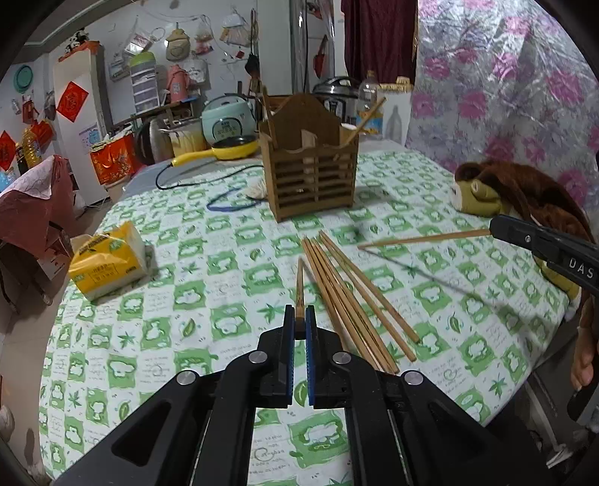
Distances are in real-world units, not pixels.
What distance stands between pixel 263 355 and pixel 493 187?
545 millimetres

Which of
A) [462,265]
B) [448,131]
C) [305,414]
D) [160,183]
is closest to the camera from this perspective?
[305,414]

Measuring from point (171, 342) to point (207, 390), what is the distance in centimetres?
19.3

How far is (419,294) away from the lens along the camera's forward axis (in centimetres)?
24.9

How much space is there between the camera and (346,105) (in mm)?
862

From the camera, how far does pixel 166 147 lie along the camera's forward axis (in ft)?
2.751

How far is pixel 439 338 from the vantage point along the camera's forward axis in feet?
0.658

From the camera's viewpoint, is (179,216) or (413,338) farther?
(179,216)

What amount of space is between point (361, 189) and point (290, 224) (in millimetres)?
183

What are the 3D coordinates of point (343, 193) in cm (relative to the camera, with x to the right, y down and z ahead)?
(7.6, -8.6, 38.9)

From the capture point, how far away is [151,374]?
17.4 centimetres

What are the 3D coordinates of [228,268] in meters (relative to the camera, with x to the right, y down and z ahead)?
(-0.093, 0.033, 0.294)

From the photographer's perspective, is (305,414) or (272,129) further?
(272,129)

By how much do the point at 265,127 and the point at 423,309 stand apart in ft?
1.108

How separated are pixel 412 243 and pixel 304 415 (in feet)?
0.905

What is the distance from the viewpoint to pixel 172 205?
1.443 feet

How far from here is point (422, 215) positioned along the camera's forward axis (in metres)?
0.380

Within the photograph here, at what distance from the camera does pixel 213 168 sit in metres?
0.594

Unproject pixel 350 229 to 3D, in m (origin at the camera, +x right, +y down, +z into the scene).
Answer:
(0.079, -0.021, 0.352)

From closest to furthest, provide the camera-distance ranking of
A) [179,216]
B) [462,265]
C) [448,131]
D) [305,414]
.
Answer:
[305,414] < [462,265] < [179,216] < [448,131]

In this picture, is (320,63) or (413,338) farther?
(320,63)

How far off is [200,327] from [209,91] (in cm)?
243.7

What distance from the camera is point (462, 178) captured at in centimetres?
48.1
